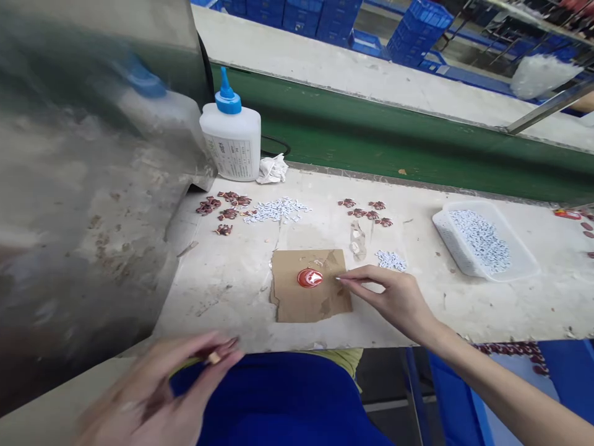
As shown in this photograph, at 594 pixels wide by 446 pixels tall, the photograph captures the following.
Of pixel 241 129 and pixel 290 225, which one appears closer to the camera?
pixel 241 129

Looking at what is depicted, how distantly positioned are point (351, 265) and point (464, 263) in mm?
237

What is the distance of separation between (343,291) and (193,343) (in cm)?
23.3

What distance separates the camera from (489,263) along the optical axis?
1.260 ft

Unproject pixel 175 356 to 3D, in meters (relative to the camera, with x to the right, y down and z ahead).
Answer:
(-0.084, 0.121, 0.133)

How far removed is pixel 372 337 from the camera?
29.3cm

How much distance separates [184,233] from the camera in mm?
310

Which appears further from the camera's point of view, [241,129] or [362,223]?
[362,223]

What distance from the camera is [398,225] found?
0.40m

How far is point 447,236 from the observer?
15.64 inches

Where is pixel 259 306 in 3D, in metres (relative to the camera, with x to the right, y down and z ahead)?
(-0.056, 0.163, 0.285)

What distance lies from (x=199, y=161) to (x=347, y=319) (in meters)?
0.38

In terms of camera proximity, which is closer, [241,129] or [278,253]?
[241,129]

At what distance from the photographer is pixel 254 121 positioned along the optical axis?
0.816ft

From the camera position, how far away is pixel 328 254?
1.121ft

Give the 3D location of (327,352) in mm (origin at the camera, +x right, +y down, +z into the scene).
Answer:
(67, 372, 414)

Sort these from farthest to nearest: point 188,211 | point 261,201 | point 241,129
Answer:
point 261,201
point 188,211
point 241,129

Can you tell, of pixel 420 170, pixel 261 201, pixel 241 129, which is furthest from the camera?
pixel 420 170

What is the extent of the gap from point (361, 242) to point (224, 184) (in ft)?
0.98

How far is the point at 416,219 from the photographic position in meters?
0.42

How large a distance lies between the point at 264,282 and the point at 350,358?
0.35 meters

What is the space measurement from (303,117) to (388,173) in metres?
0.29

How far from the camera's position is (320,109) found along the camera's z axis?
52.9 cm
